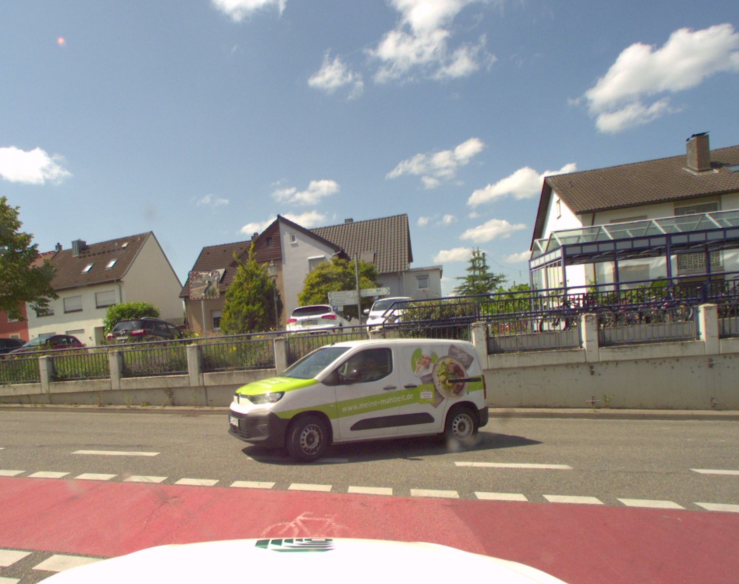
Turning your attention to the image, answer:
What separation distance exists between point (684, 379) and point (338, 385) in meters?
9.54

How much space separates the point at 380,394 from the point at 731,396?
381 inches

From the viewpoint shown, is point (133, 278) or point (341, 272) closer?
point (341, 272)

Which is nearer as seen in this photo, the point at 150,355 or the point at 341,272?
the point at 150,355

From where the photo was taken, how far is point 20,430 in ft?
28.9

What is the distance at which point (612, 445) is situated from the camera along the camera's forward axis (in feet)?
27.7

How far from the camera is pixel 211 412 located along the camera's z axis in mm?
12097

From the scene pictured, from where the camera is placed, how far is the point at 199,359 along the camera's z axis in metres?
12.7

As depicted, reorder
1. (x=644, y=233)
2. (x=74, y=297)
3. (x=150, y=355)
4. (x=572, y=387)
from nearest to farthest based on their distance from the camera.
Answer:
(x=572, y=387) → (x=150, y=355) → (x=644, y=233) → (x=74, y=297)

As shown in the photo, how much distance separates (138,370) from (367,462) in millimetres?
9272

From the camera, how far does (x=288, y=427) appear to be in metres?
6.59

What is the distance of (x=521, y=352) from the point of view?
1248 centimetres

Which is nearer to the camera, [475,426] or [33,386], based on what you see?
[475,426]

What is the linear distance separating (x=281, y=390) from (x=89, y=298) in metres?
38.5

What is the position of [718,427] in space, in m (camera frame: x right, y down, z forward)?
(6.94, 2.81, 10.77)

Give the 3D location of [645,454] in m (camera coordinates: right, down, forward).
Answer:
(4.07, 2.47, 7.75)

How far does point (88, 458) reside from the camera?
6393 mm

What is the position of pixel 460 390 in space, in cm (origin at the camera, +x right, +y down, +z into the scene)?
(146, 165, 817)

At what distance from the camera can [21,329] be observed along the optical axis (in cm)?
3945

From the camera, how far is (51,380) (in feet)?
43.0

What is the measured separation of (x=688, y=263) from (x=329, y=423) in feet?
99.3

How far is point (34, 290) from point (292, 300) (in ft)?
60.3

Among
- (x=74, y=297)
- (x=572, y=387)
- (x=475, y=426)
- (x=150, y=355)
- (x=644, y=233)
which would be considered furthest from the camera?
(x=74, y=297)
